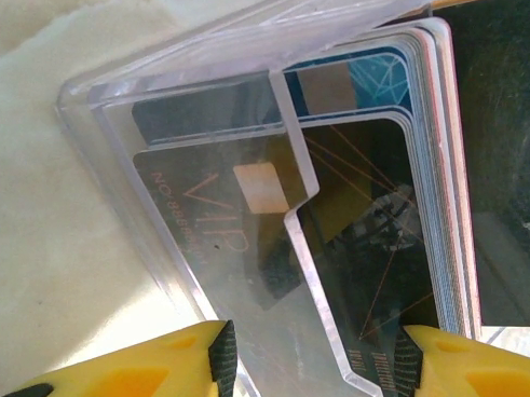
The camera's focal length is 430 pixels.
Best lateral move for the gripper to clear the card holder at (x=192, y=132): right.
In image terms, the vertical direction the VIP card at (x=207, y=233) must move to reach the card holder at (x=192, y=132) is up.
